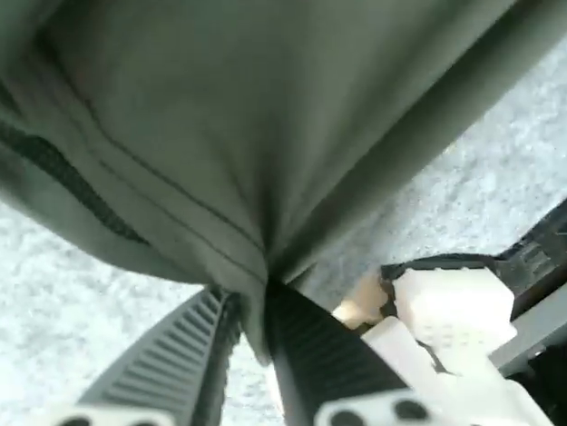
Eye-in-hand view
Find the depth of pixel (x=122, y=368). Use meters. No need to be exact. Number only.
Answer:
0.09
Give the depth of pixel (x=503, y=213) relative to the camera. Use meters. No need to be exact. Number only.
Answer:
0.18
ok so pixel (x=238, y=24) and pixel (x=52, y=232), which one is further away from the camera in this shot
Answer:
pixel (x=52, y=232)
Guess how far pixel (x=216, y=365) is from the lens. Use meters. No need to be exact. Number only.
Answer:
0.09
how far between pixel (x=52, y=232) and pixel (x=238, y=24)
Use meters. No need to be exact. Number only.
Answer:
0.08
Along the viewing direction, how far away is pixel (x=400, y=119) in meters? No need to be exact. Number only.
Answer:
0.13
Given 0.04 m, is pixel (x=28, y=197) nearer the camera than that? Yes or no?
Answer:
no
